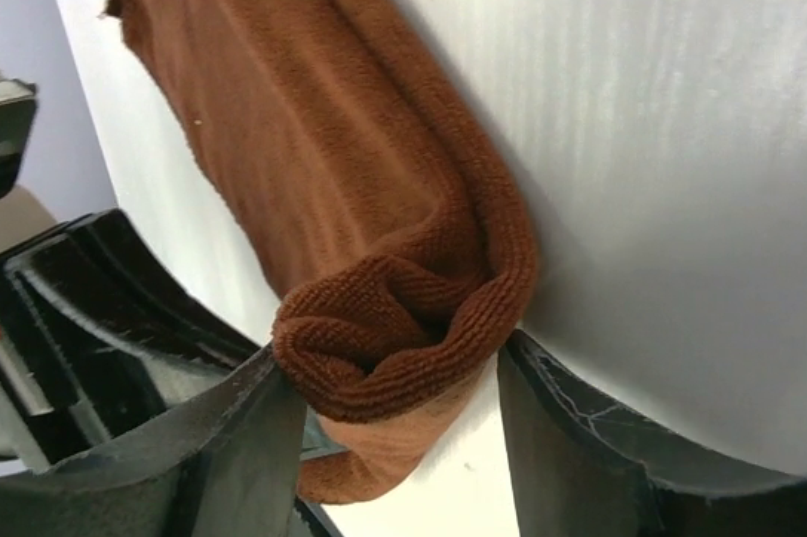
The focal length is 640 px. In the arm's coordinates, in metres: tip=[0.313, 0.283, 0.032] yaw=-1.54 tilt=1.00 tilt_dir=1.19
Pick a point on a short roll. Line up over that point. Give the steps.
Short roll: at (405, 327)
Spot straight below the gripper: (483, 304)
Offset right in the image ≈ 0.005 m (measured parallel to the ground, though from here the point appears left of the landing spot)
Offset up in the image ≈ 0.008 m (measured parallel to the ground, though from here the point appears below the landing spot)
Image right, in the arm's axes = (cos(yaw), sin(yaw)) = (cos(-1.54), sin(-1.54)) = (0.031, -1.000)
Image up, in the arm's axes = (-sin(yaw), cos(yaw)) = (1.000, 0.031)
Move = offset right × image right + offset up × image up = 0.005 × (0.031, -1.000) + 0.008 × (1.000, 0.031) = (0.008, -0.005) m
Target = tip + move = (0.313, 0.283) + (0.008, -0.005) = (0.321, 0.278) m
Length of the move = √(0.008² + (-0.005)²) = 0.009 m
Lined up before moving (within 0.02 m)? 0.009 < 0.02, so yes
